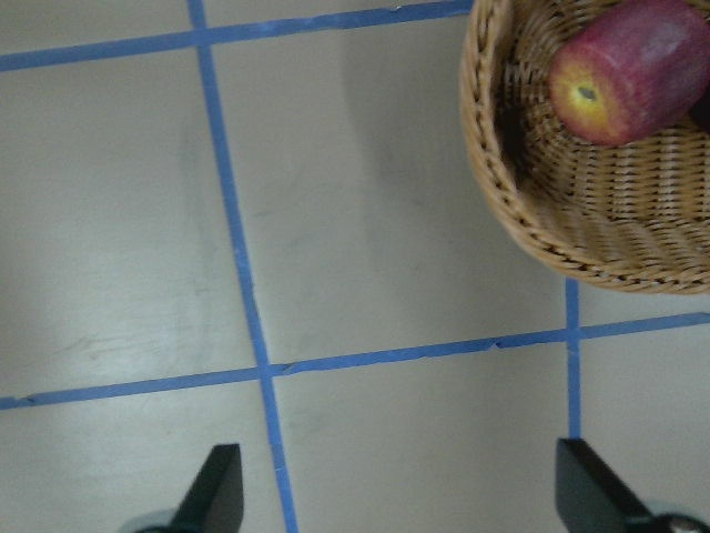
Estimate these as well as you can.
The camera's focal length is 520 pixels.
### Needed: the hand-frame displacement taking the fingertips to the apple seen at column 632, row 72. Give it in inches.
right by 5.4 inches; up by 5.9 inches; forward by 5.4 inches

